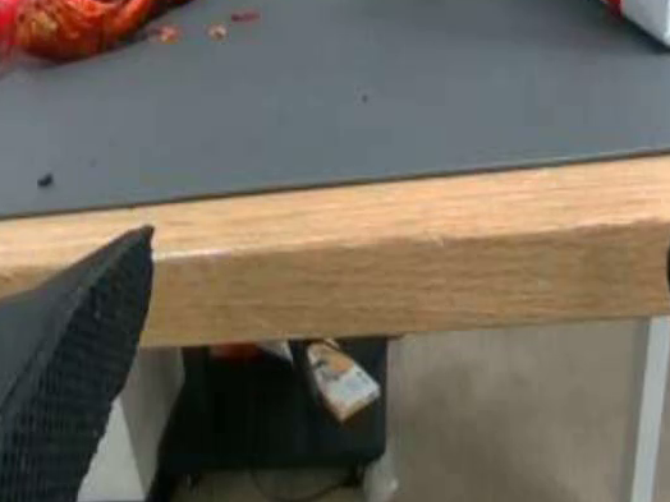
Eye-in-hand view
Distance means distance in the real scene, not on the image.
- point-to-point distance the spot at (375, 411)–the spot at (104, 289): 1184 mm
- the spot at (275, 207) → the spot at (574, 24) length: 174 mm
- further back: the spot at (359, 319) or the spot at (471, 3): the spot at (471, 3)
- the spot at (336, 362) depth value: 1307 mm
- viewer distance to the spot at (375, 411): 1255 mm
